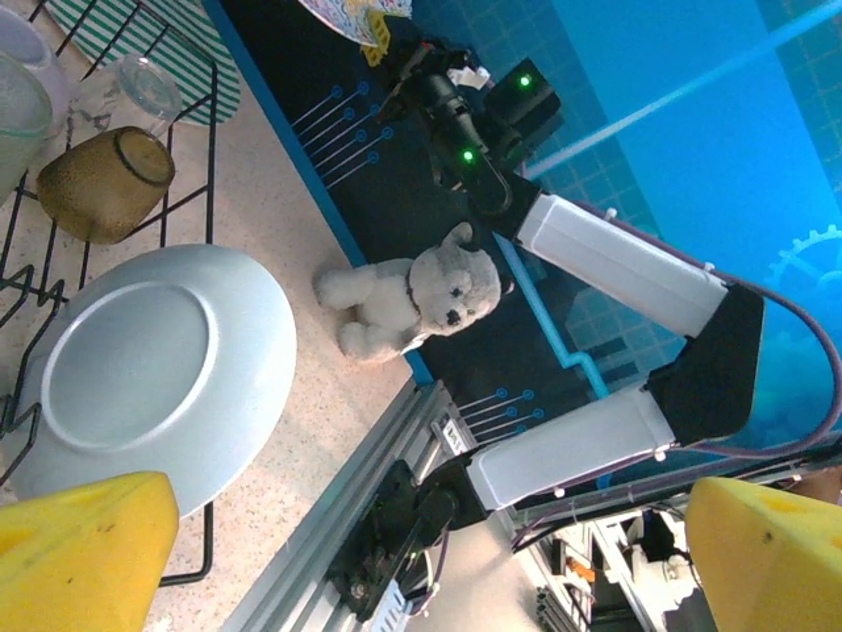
Side of the gripper the brown cup is on (as seen in the image): left
For the brown cup versus the white plate at (162, 369) in the camera frame, the vertical direction is up.
Direction to move the gripper sideways, away from the white plate at (162, 369): right.
